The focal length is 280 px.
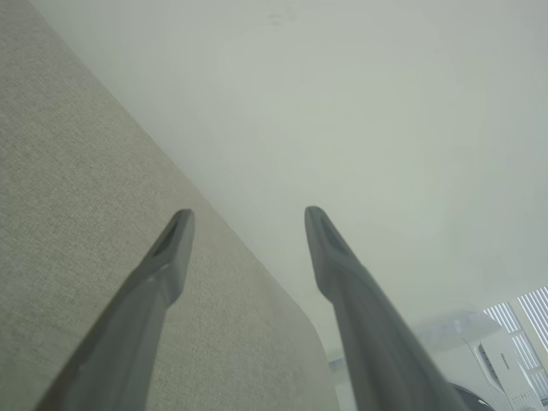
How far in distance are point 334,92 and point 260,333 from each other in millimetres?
479

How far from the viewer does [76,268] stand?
19.5cm

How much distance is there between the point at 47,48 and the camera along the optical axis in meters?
0.281

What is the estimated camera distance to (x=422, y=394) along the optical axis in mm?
51

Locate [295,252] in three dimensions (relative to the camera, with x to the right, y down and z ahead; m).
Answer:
(0.063, 0.138, 0.835)

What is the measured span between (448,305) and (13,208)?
51.27 inches

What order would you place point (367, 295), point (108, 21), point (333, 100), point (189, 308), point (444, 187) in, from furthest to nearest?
point (444, 187)
point (333, 100)
point (108, 21)
point (189, 308)
point (367, 295)

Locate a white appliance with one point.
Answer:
(492, 360)

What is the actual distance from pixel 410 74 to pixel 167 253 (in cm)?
66.1

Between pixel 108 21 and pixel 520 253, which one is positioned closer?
pixel 108 21

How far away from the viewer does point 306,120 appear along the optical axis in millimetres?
608

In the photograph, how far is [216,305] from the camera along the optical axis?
33.5 cm

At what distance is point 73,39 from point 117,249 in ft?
1.490

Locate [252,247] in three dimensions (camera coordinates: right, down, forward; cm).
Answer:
(-6.2, 11.8, 79.7)

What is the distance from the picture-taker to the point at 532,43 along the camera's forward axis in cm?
57.8

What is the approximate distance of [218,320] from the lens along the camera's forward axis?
1.069ft

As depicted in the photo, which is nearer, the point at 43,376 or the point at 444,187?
the point at 43,376

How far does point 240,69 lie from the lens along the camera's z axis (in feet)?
1.737
